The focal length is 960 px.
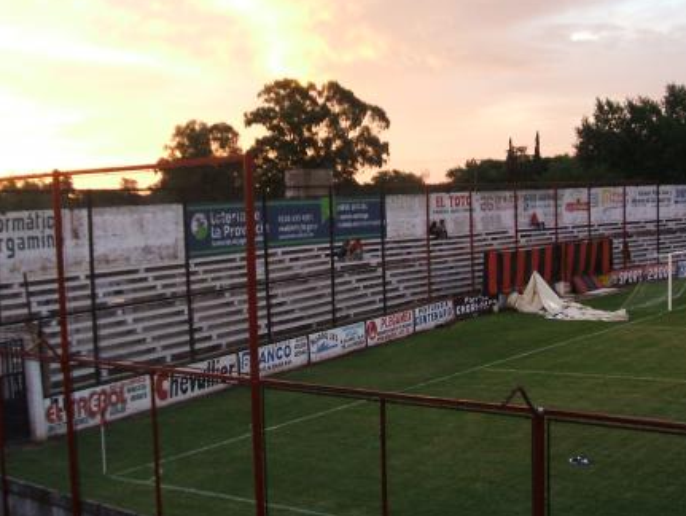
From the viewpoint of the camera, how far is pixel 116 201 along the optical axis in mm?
28560

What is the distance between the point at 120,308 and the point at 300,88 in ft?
179

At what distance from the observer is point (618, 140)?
78.4 meters

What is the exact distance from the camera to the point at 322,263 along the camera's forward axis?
33200 millimetres

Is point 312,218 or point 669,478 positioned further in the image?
point 312,218

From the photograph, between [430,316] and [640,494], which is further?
[430,316]

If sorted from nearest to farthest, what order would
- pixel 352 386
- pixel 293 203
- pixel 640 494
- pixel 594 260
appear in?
pixel 640 494 → pixel 352 386 → pixel 293 203 → pixel 594 260

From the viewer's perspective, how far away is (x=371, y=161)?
78.7 metres

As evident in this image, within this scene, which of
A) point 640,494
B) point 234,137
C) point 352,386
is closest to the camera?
point 640,494

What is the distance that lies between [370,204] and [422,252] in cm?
589

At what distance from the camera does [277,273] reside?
31669 mm

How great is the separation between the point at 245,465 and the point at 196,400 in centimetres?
569

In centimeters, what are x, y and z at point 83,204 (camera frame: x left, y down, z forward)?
(771, -158, 2833)

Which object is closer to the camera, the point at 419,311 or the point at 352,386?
the point at 352,386

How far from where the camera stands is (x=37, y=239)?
2532cm

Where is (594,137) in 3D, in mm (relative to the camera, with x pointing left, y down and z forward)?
(-20658, -9854, 79590)

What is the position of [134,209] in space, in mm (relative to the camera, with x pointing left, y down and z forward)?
(6017, -1400, 27547)

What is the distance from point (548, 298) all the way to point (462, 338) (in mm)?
6081

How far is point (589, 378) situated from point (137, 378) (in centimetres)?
1039

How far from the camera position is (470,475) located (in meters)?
14.8

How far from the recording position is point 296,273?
3226 cm

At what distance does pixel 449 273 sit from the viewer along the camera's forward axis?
38552 millimetres

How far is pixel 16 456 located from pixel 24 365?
1765 mm
